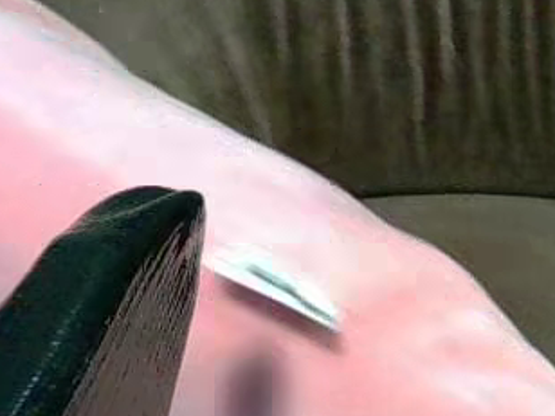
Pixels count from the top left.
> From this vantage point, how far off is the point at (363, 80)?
Its depth is about 65.6 cm.
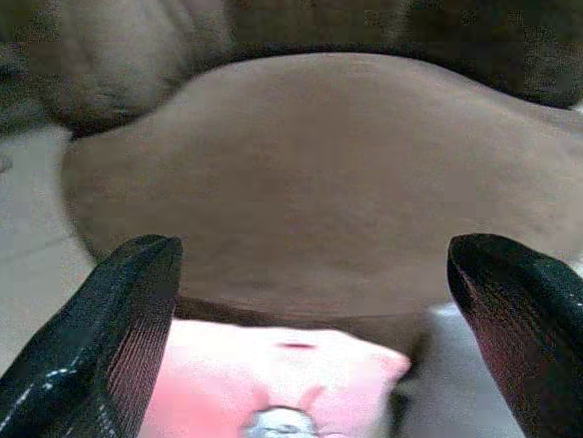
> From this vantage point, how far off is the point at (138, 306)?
Its depth is about 7.2 cm.
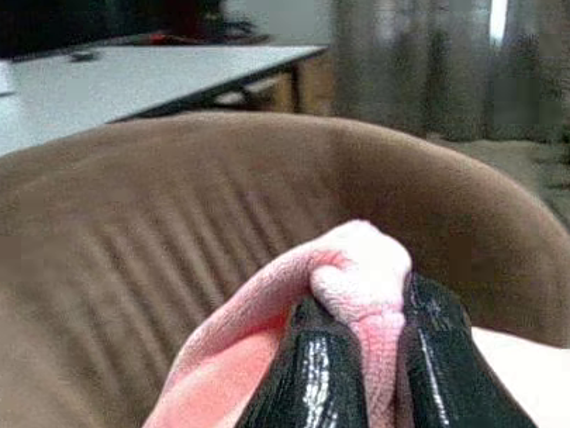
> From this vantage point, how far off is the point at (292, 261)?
Its depth is about 10.3 cm.
